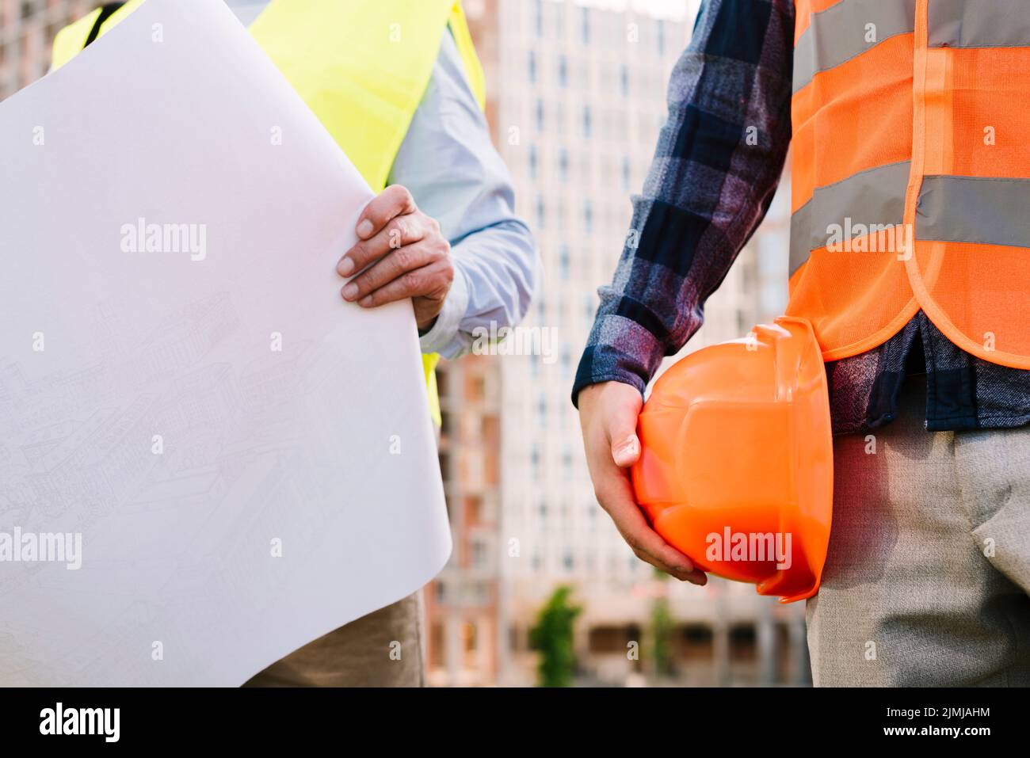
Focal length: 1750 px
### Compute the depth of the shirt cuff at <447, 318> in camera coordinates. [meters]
Roughly 1.860 meters from the viewpoint.

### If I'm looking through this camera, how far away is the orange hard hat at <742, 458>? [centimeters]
Roughly 151.6 centimeters.

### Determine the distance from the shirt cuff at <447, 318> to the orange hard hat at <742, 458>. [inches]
~18.0 inches

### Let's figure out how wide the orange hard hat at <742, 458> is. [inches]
About 8.6 inches, judging by the image.

